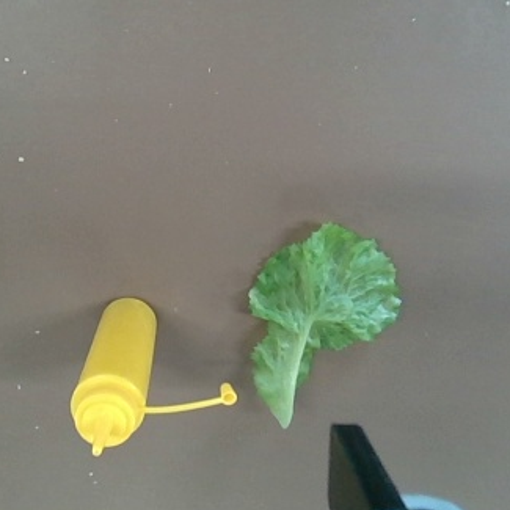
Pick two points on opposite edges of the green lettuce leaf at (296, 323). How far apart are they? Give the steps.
Actual size ≈ 14.2 cm
Opposite edges: (254, 366), (375, 245)
Size in pixels = √((375 - 254)² + (366 - 245)²) = 171 px
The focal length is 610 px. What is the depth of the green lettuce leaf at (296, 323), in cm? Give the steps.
Depth = focal length · actual size / size in pixels = 610 · 14.2 / 171 = 50.7 cm
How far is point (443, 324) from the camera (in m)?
0.527
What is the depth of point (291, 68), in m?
0.470
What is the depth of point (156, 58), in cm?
46.6
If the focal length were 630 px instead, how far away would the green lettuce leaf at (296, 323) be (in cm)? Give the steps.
Depth = focal length · actual size / size in pixels = 630 · 14.2 / 171 = 52.3 cm
